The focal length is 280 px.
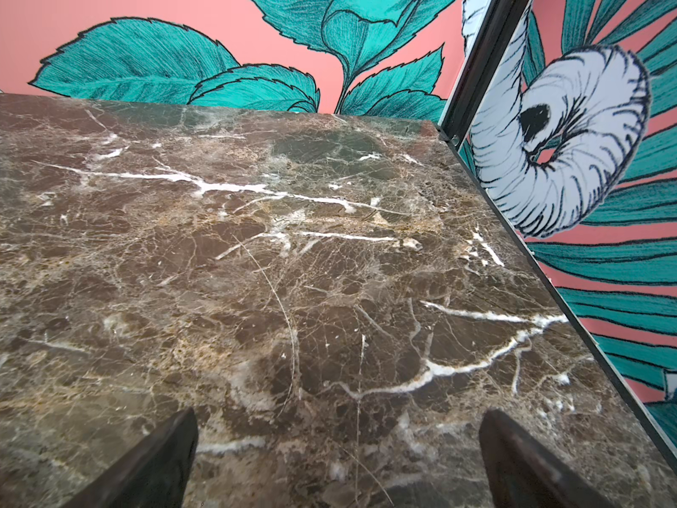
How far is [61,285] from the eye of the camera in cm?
17.9

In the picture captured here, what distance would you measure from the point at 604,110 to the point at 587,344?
0.201 metres

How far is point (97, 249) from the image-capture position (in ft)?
0.656

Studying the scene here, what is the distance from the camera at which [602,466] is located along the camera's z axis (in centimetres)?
15.9

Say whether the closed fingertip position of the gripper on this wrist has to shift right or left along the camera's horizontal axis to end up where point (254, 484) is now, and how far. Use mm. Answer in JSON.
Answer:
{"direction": "left", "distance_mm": 38}

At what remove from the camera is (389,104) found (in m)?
0.388

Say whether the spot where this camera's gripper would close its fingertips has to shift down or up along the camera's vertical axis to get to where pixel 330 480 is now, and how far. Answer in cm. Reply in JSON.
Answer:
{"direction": "down", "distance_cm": 5.1}

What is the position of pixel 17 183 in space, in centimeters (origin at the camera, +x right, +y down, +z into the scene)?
(-25.9, -5.4, 22.9)

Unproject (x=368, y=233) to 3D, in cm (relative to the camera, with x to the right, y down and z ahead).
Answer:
(2.6, -1.6, 24.9)

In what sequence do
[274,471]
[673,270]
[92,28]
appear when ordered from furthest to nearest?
[92,28] > [673,270] > [274,471]

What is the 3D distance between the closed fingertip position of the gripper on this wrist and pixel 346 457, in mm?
68

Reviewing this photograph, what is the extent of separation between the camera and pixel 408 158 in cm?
34.1

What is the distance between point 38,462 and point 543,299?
0.327m

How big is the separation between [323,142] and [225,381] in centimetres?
26.2

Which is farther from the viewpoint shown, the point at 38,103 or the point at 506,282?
the point at 38,103

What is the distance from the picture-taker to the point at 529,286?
0.786ft

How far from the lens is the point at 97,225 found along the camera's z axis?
0.701 feet

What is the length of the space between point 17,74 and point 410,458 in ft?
1.591

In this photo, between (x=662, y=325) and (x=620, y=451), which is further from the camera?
(x=662, y=325)

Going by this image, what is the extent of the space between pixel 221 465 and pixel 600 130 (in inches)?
15.08

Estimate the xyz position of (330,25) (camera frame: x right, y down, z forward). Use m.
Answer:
(-0.009, -0.233, 0.316)

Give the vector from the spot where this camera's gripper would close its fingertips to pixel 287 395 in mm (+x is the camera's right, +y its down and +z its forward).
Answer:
(-27, 22, 65)

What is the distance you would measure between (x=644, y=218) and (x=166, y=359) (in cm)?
36.8

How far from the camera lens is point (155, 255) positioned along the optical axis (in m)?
0.204

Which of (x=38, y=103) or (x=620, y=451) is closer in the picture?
(x=620, y=451)

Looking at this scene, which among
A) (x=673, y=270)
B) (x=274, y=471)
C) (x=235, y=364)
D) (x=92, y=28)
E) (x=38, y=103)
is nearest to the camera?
(x=274, y=471)

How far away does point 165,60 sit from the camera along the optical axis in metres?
0.309
